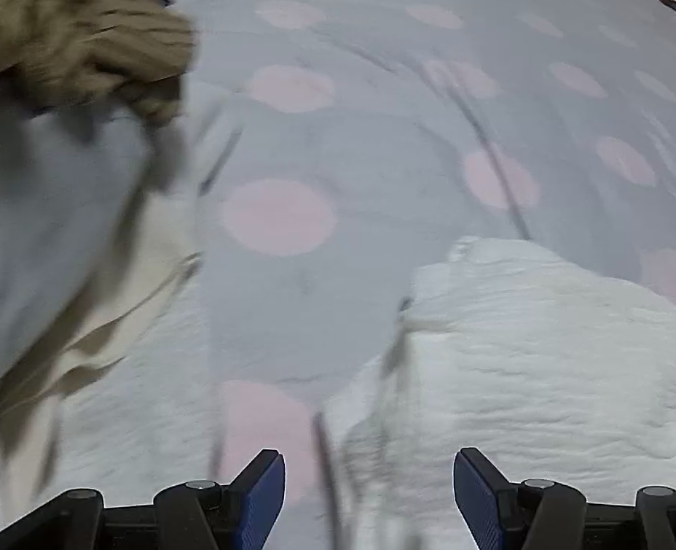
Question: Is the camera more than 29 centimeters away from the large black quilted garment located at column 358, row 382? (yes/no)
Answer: no large black quilted garment visible

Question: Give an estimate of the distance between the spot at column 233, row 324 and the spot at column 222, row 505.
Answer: 17.7 centimeters

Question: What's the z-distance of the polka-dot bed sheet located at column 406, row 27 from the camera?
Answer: 51.9 centimeters

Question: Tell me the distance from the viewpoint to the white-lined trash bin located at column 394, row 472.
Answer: no white-lined trash bin in this image

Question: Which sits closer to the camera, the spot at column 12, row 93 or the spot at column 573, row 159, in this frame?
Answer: the spot at column 12, row 93

